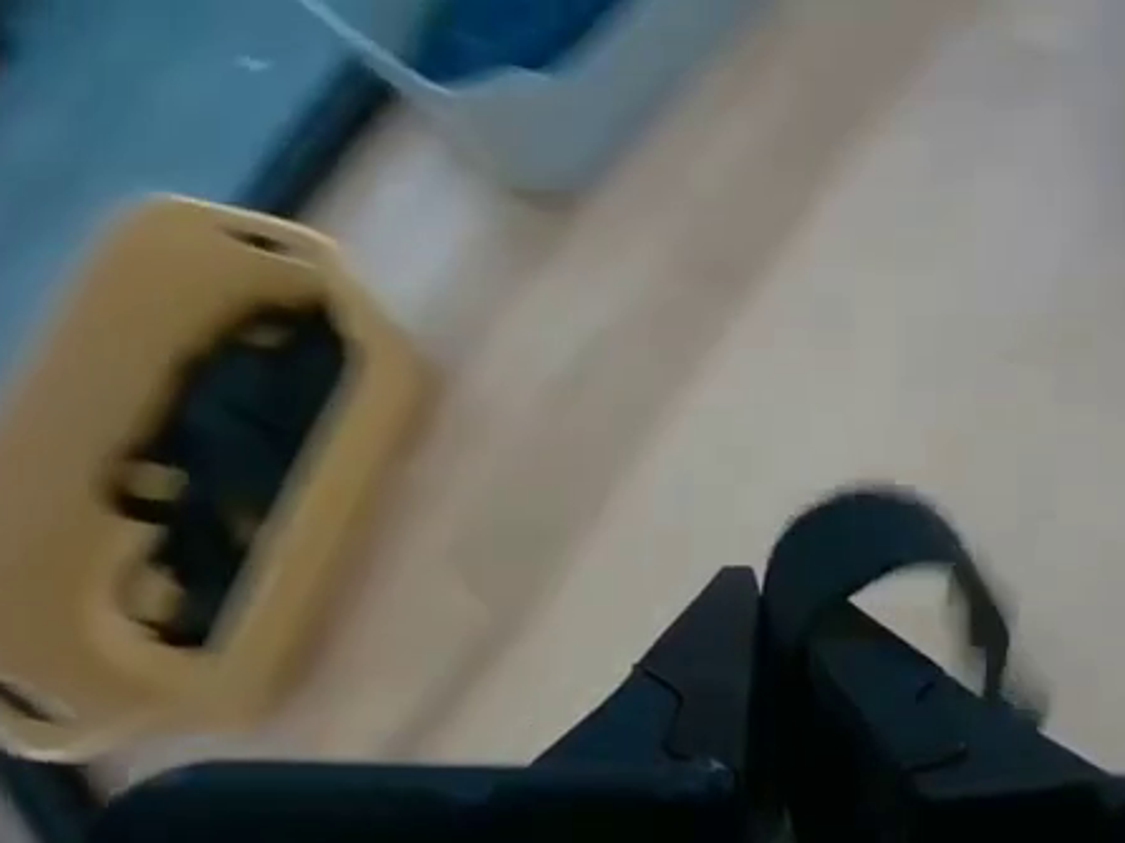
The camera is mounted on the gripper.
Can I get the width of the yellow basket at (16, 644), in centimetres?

About 15.3 centimetres.

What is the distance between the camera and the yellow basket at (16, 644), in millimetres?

It's about 312 millimetres away.

